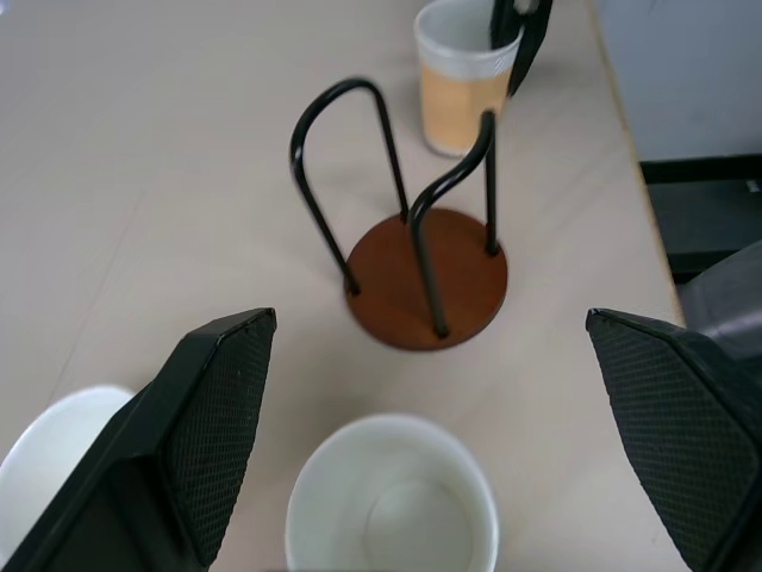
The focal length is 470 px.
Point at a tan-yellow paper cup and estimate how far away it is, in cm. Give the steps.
Pixel: (464, 74)
Opposite edges: (420, 78), (508, 78)
Size in pixels = 508 - 420 = 88 px
Physical size ≈ 5.5 cm
Distance = focal length × physical size / size in pixels = 470 × 5.5 / 88 = 29.4 cm
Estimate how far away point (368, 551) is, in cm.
23.2
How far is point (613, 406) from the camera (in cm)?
9.3
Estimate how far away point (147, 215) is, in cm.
38.6
